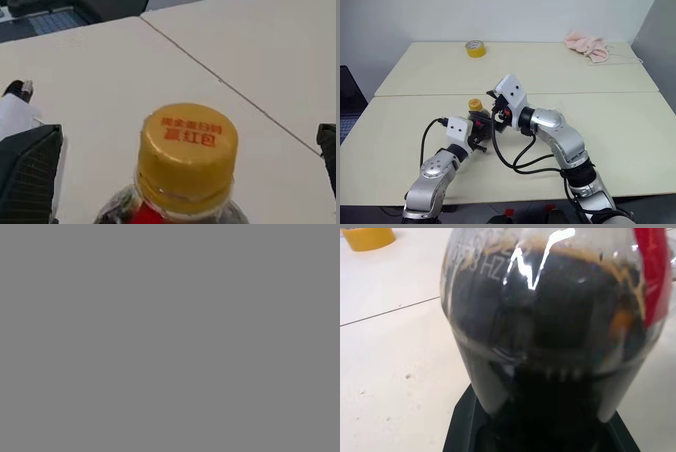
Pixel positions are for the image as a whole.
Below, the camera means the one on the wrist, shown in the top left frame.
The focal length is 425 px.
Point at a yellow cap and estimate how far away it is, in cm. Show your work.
Pixel: (187, 142)
Edges: (179, 218), (193, 104)
Size in the image = √((193 - 179)² + (218 - 104)²) = 115 px
Physical size ≈ 3.1 cm
Distance from the camera = focal length × physical size / size in the image = 425 × 3.1 / 115 = 11.5 cm
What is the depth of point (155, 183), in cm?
11.0
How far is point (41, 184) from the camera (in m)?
0.087
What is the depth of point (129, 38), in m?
0.575
